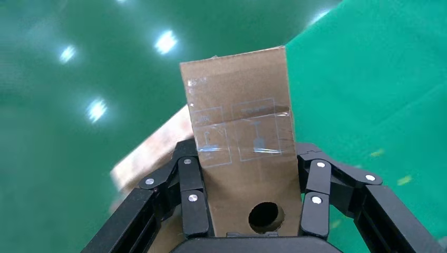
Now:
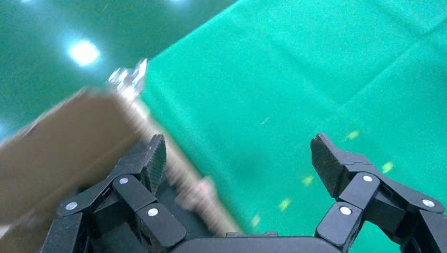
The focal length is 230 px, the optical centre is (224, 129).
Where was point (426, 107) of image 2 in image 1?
out of view
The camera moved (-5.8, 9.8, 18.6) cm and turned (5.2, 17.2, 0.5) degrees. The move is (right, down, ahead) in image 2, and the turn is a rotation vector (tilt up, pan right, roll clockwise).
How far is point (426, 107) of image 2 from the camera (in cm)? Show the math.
In image 1: out of view, so can't triangulate
Estimated depth ≈ 46.0 cm
